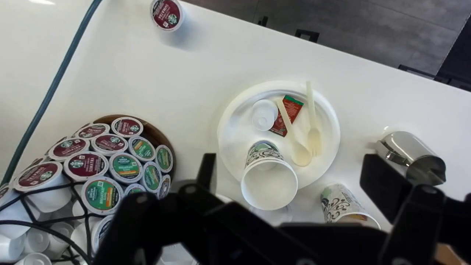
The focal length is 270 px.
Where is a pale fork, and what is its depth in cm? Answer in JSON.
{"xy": [314, 137], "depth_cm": 50.1}
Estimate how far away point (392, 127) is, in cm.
50.0
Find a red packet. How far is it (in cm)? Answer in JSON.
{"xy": [294, 109], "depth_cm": 48.2}
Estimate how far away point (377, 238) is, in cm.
8.9
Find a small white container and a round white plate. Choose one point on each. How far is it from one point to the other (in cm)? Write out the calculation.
Small white container: pixel (264, 113), depth ≈ 47.7 cm
Round white plate: pixel (235, 147), depth ≈ 51.8 cm
Gap in the image plane ≈ 8.0 cm
Depth gap = 51.8 - 47.7 = 4.1 cm
Straight-line distance = √(gap in the image plane² + depth gap²) = √(8.0² + 4.1²) = 9.0 cm
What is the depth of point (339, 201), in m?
0.48
